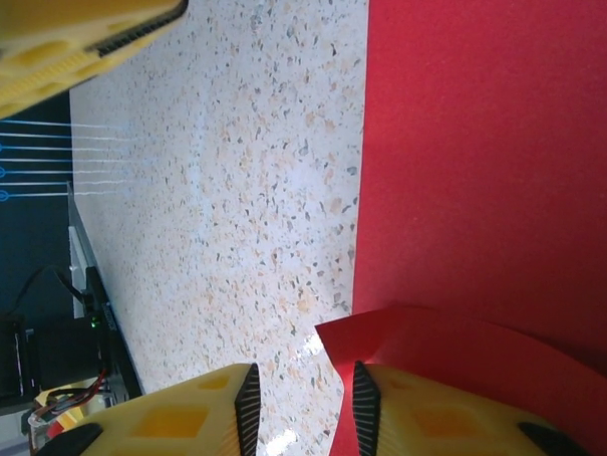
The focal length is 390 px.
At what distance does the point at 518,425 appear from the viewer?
6.1 cm

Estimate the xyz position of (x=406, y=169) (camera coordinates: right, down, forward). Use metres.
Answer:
(0.023, -0.013, 0.087)

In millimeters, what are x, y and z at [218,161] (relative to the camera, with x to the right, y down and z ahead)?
(-36, -28, 164)

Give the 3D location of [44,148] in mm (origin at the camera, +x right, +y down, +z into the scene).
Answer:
(-369, -114, 555)

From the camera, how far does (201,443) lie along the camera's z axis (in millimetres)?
57

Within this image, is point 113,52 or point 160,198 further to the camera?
point 160,198

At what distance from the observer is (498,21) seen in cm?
6.8

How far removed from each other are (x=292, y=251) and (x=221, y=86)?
2.99 inches

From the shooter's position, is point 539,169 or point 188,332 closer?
point 539,169

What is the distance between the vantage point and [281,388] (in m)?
0.140

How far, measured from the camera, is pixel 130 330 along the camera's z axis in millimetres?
342

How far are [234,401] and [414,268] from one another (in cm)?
4.7

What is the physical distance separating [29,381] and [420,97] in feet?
1.294

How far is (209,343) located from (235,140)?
101mm

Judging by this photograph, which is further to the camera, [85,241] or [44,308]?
[44,308]

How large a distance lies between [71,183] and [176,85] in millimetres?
486

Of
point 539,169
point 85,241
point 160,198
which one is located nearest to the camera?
point 539,169

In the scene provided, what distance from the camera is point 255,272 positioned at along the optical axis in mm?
147

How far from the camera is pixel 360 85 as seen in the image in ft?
0.314

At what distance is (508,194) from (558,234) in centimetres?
1.1

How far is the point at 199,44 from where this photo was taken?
0.556ft

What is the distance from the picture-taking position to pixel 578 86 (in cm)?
6.0

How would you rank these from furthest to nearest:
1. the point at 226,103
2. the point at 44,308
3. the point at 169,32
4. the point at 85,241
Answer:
the point at 44,308 → the point at 85,241 → the point at 169,32 → the point at 226,103
